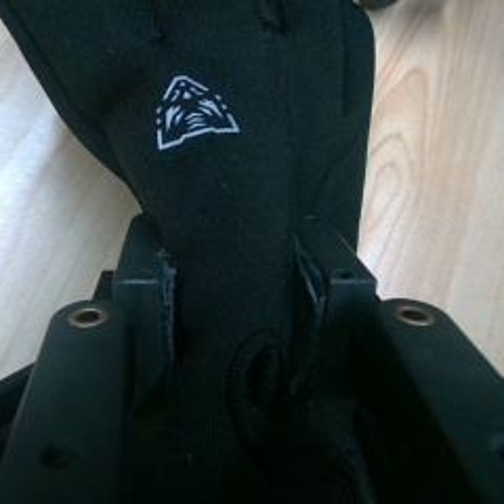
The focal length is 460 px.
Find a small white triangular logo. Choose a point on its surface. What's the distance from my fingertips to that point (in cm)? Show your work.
Where the fingertips would meet: pixel (234, 278), depth ≈ 11.2 cm
Small white triangular logo: pixel (196, 110), depth ≈ 9.5 cm
Ahead = object depth - fingertip depth = 9.5 - 11.2 = -1.7 cm
Right of the fingertips ≈ -1.0 cm
Down from the fingertips ≈ -3.6 cm
Total distance = sqrt(ahead^2 + right^2 + down^2) = sqrt((-1.7)^2 + (-1.0)^2 + (-3.6)^2) = 4.1 cm
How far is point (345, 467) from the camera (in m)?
0.083
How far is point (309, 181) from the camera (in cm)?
11.6
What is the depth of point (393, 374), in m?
0.067
